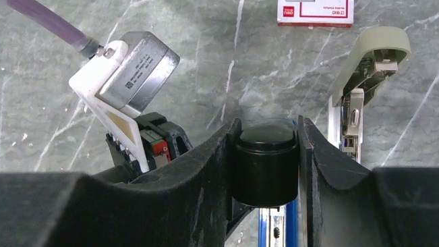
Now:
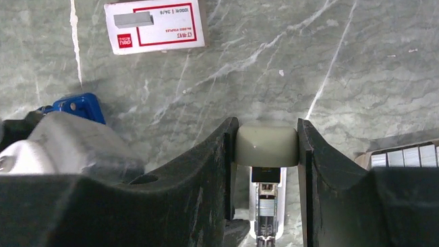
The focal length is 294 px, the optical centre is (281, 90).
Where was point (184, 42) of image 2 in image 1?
[336, 18]
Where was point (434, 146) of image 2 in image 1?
out of view
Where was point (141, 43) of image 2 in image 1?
[301, 15]
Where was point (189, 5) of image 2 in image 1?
out of view
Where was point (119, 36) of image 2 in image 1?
[284, 7]
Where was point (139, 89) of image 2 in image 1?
[283, 56]
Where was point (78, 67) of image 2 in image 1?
[236, 32]
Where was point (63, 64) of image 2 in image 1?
[224, 28]
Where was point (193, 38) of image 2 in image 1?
[345, 15]
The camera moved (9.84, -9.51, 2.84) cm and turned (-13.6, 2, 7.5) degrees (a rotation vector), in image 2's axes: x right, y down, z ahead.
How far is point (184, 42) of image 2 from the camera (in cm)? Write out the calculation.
Match in image 1: (336, 18)
Lens distortion: small
Corrected for the turn = (336, 18) rotated by (13.6, -2, -7.5) degrees = (315, -68)
Disparity in x = 315 − 184 = 131 px
Pixels from centre = 315 − 281 = 34 px
Depth = (focal length × move right − pixels from centre × move ahead) ÷ disparity = (294 × 9.84 − 34 × 2.84) ÷ 131 = (2892.96 − 96.56) ÷ 131 = 2796.4 ÷ 131 = 21.3 cm
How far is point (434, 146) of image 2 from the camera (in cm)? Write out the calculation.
Match in image 1: out of view, so can't triangulate
Depth ≈ 23.8 cm
